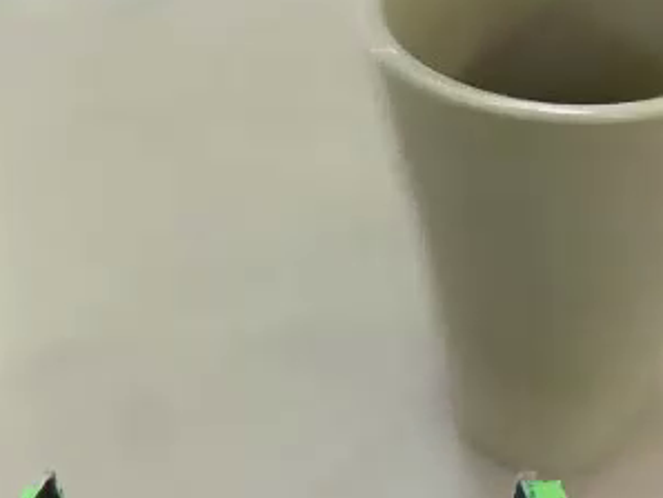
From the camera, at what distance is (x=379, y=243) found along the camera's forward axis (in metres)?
0.328

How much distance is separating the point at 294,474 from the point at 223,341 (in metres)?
0.066

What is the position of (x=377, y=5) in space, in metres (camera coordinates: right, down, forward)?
(0.010, -0.050, 0.161)

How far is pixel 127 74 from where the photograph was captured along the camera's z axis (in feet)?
1.464

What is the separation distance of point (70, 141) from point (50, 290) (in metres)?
0.105

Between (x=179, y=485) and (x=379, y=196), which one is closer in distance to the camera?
(x=179, y=485)

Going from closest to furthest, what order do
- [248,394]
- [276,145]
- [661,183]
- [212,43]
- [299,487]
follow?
[661,183] → [299,487] → [248,394] → [276,145] → [212,43]

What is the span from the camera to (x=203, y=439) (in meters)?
0.282

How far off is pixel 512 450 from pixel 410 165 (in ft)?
0.382

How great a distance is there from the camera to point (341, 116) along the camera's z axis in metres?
0.384

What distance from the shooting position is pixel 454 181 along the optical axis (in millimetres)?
156

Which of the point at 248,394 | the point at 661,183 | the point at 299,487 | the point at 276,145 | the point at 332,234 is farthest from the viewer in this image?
the point at 276,145

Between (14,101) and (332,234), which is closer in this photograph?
(332,234)

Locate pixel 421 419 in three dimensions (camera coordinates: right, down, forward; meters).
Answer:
(0.031, 0.058, 0.272)

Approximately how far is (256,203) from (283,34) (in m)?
0.131

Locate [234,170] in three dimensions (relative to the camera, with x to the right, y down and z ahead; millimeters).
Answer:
(-45, -37, 373)

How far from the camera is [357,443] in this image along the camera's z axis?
271 millimetres

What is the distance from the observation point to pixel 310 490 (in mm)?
262

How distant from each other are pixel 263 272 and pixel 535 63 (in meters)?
0.154

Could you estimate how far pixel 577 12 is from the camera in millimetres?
200

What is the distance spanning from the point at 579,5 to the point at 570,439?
0.123 meters

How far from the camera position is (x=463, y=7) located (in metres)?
0.195

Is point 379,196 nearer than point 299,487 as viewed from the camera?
No
